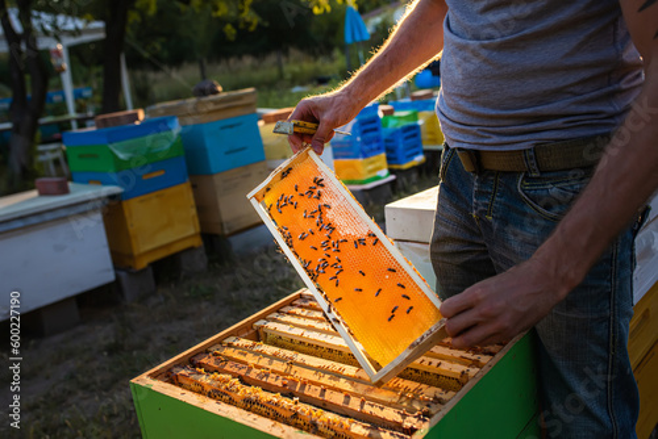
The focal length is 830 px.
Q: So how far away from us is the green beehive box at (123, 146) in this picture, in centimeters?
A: 355.0 cm
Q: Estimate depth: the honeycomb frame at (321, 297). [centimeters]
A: 138.7 cm
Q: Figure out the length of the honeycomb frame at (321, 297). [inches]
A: 14.5 in
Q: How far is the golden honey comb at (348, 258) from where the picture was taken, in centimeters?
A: 145.7 cm
